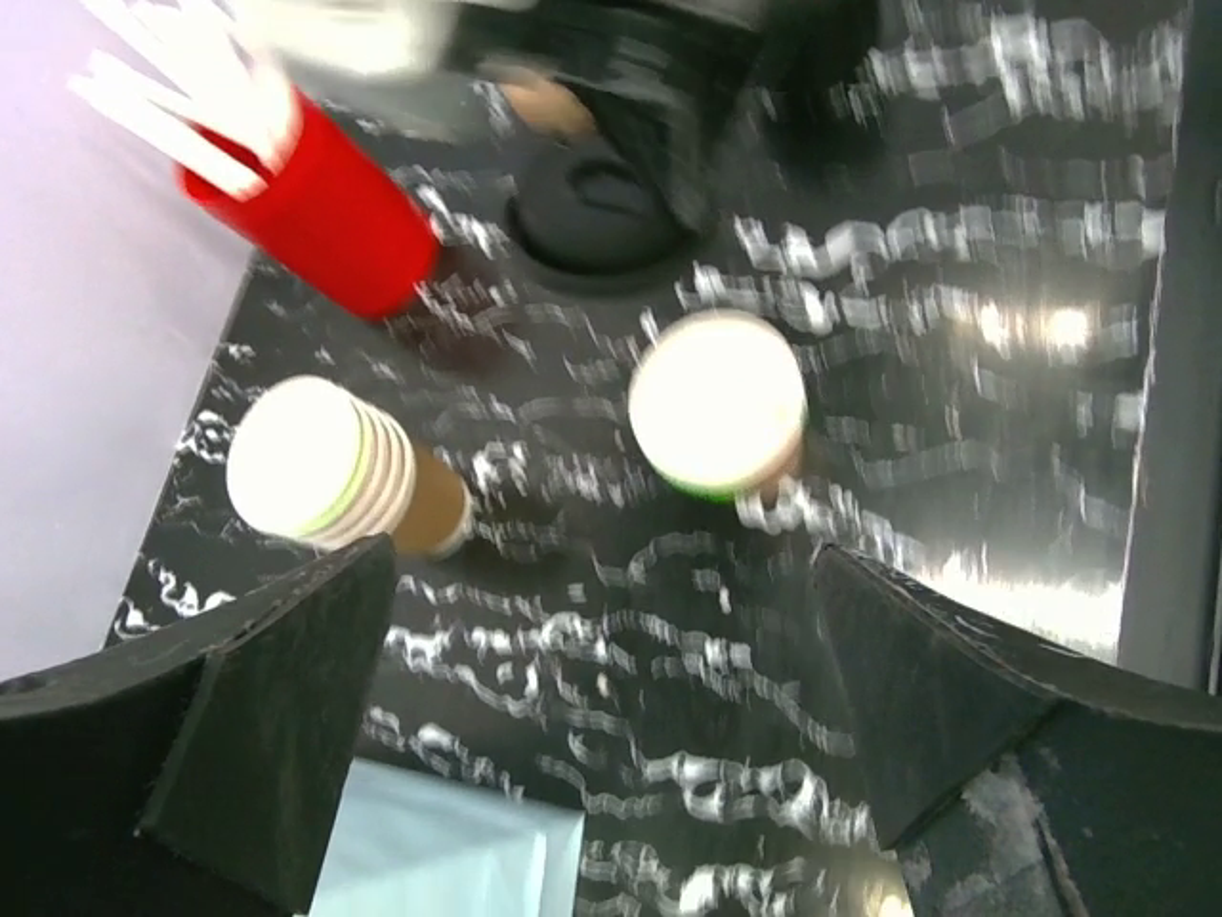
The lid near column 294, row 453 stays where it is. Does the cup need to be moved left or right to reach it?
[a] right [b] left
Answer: [b] left
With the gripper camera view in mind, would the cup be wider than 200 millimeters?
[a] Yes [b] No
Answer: [b] No
